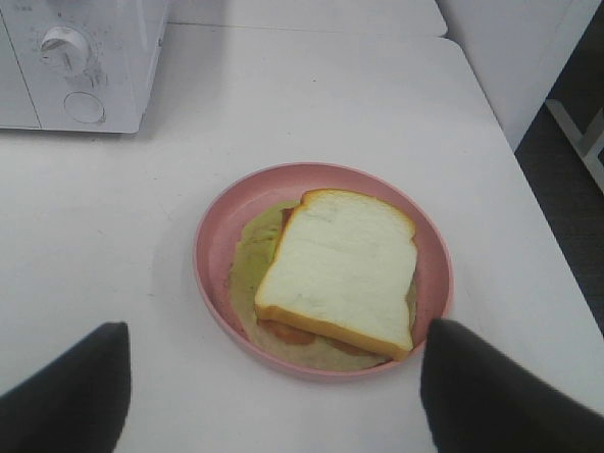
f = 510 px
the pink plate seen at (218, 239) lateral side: left
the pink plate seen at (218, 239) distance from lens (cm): 44
